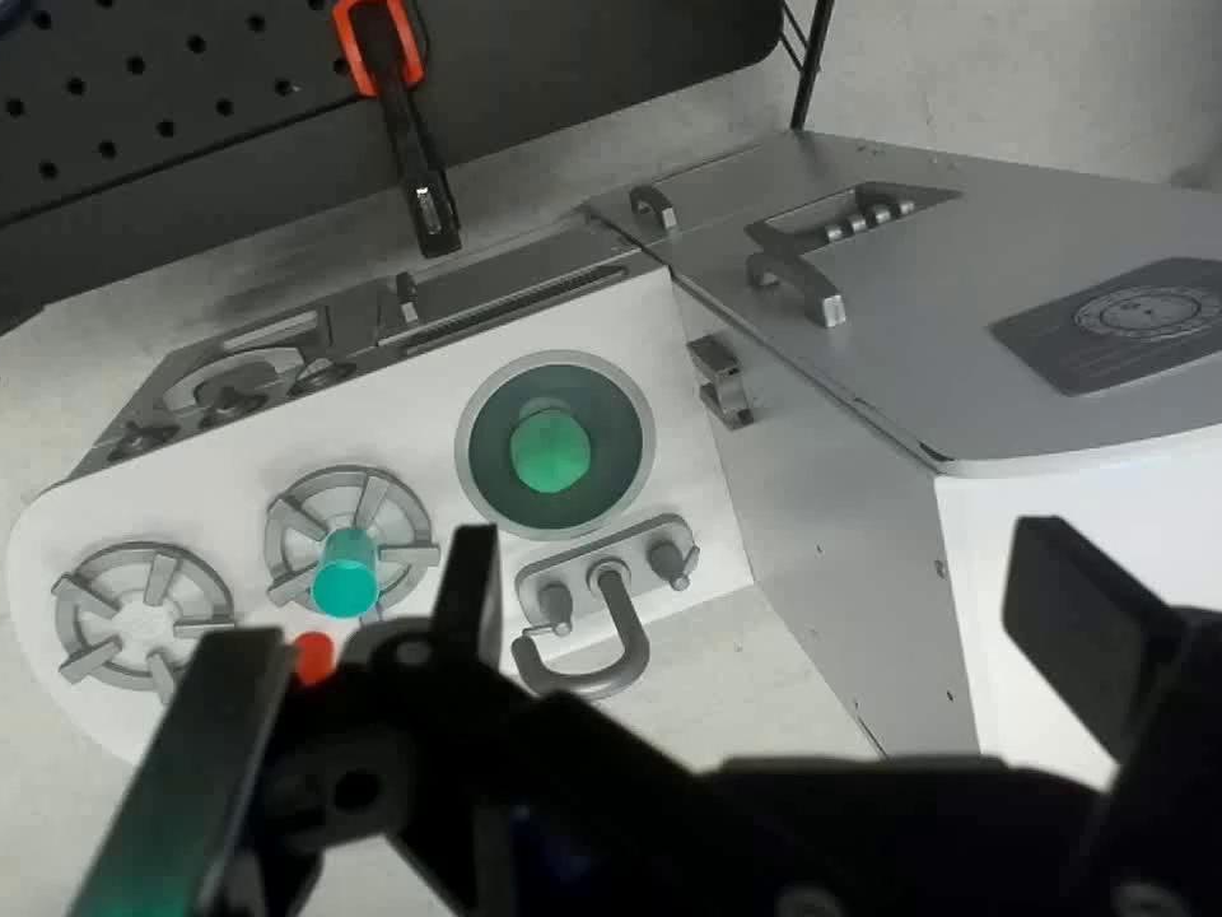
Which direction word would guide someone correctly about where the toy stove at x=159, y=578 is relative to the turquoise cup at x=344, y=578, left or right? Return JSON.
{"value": "left"}

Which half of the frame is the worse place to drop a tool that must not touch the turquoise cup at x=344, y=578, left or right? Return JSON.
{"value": "left"}

